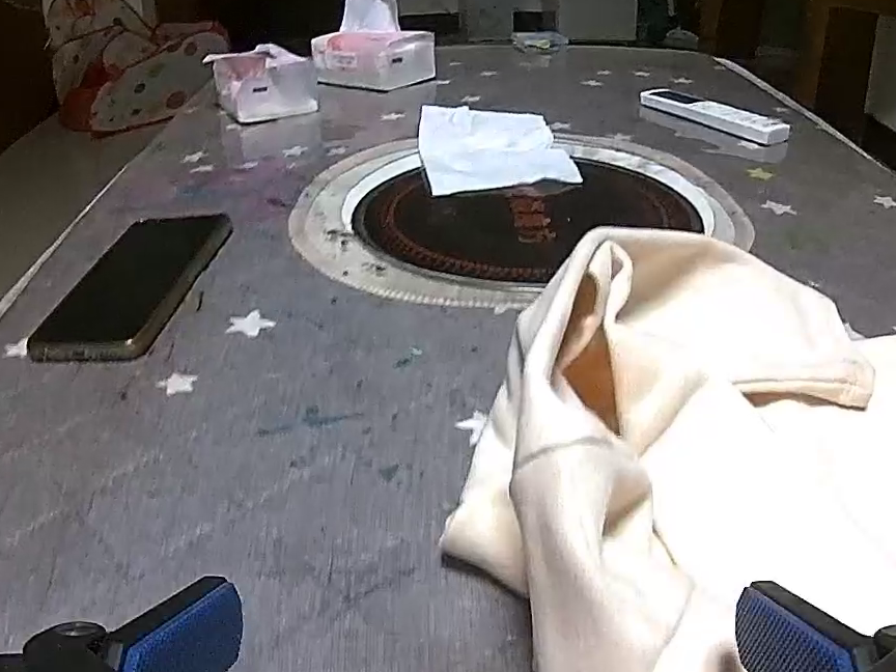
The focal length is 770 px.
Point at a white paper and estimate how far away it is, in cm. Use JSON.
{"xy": [471, 148], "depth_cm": 59.7}
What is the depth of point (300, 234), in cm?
47.6
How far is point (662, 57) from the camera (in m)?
0.948
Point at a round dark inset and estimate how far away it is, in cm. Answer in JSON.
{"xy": [505, 232], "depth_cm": 48.5}
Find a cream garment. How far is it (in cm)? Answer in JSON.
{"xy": [690, 435], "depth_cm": 25.8}
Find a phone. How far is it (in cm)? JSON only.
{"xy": [124, 299], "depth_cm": 39.6}
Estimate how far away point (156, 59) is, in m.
2.904
